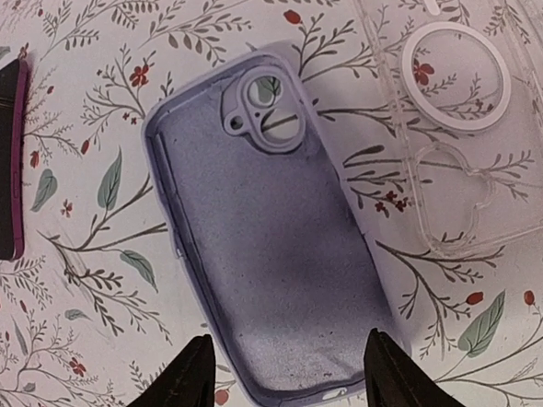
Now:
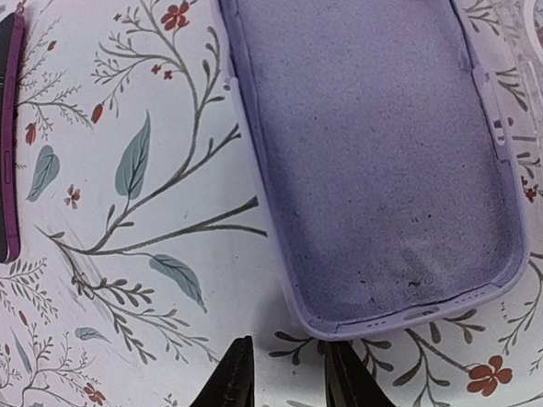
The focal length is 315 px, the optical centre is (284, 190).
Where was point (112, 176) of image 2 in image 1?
[95, 193]
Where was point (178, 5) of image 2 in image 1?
[141, 67]
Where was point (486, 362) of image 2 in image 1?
hidden
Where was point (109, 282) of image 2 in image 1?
[91, 272]
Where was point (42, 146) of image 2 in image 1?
[44, 169]
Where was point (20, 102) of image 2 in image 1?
[26, 133]
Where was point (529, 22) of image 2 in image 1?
[407, 63]
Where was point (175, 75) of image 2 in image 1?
[138, 121]
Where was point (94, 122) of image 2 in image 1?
[83, 153]
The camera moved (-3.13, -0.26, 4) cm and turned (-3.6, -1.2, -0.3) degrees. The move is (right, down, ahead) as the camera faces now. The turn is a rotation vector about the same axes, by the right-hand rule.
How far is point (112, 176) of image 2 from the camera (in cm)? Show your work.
In image 1: (95, 193)
Lens distortion: too large to triangulate
Estimated depth ~ 11.0 cm
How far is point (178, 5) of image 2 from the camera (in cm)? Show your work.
In image 1: (141, 67)
Lens distortion: too large to triangulate
Estimated depth ~ 10.5 cm
